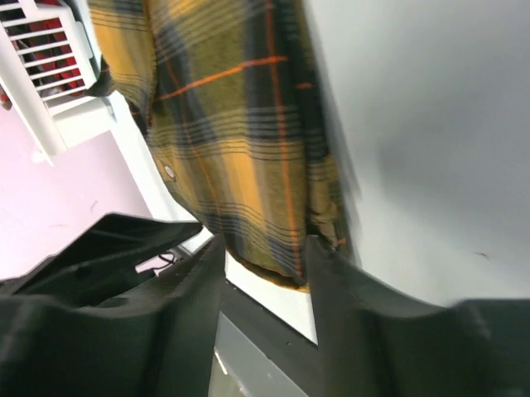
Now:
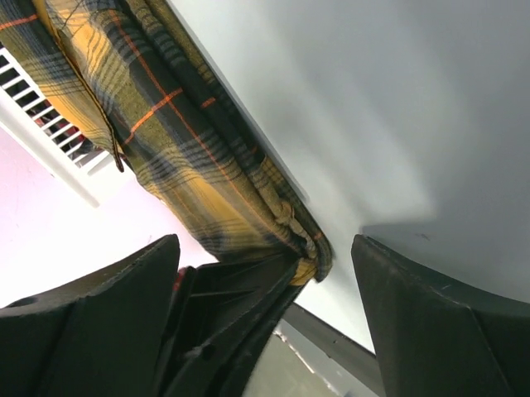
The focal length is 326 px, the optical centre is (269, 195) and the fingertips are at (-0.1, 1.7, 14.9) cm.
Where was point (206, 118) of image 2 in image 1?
[296, 96]
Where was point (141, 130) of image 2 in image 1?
[208, 86]
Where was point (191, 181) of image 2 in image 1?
[228, 155]
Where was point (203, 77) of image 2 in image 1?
[305, 61]
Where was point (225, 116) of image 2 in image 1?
[314, 103]
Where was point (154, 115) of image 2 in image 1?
[242, 71]
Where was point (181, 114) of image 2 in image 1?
[278, 78]
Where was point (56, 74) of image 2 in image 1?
[121, 5]
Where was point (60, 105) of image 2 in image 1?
[106, 38]
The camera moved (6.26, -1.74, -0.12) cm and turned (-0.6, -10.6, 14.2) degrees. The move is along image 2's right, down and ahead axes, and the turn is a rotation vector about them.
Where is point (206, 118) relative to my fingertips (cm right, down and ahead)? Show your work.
Match in image 1: (296, 96)
Lens distortion: small
With the camera's turn undone = (296, 96) rotated by (0.6, 10.6, -14.2) degrees = (331, 78)
Parallax in x = 331 − 206 = 125 px
Pixels from centre = 331 − 269 = 62 px
Depth = (focal length × move right − pixels from centre × move ahead) ÷ parallax = (326 × 6.26 − 62 × (-0.12)) ÷ 125 = (2040.76 − (-7.44)) ÷ 125 = 2048.2 ÷ 125 = 16.4 cm
Right of the camera = (x − centre x) × depth ÷ focal length = (206 − 269) × 16.4 ÷ 326 = -3.2 cm
Down from the camera = (y − centre y) × depth ÷ focal length = (118 − 195) × 16.4 ÷ 326 = -3.9 cm
From the fingertips = (right, down, depth) − fingertips = (-3.2, -3.9, 16.4) − (-0.1, 1.7, 14.9) = (-3.1, -5.6, 1.5) cm
Would the fingertips close on that exact spot? no
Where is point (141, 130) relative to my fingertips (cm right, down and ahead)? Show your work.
Match in image 1: (208, 86)
Lens distortion: small
With the camera's turn undone = (208, 86) rotated by (0.6, 10.6, -14.2) degrees = (244, 96)
Parallax in x = 244 − 141 = 103 px
Pixels from centre = 244 − 269 = -25 px
Depth = (focal length × move right − pixels from centre × move ahead) ÷ parallax = (326 × 6.26 − (-25) × (-0.12)) ÷ 103 = (2040.76 − 3) ÷ 103 = 2037.76 ÷ 103 = 19.8 cm
Right of the camera = (x − centre x) × depth ÷ focal length = (141 − 269) × 19.8 ÷ 326 = -7.8 cm
Down from the camera = (y − centre y) × depth ÷ focal length = (130 − 195) × 19.8 ÷ 326 = -3.9 cm
From the fingertips = (right, down, depth) − fingertips = (-7.8, -3.9, 19.8) − (-0.1, 1.7, 14.9) = (-7.7, -5.6, 4.9) cm
Would the fingertips close on that exact spot? no
